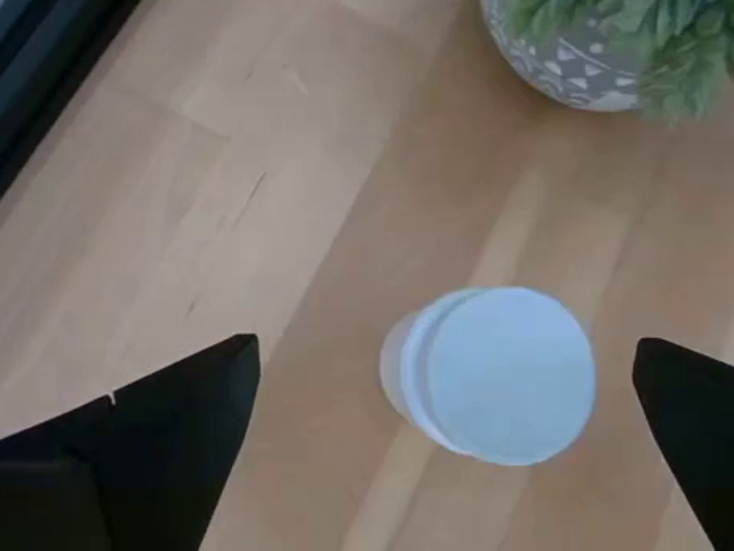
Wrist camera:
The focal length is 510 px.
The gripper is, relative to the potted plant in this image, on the left.
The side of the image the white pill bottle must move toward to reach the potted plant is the right.
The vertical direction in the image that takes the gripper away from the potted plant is down.
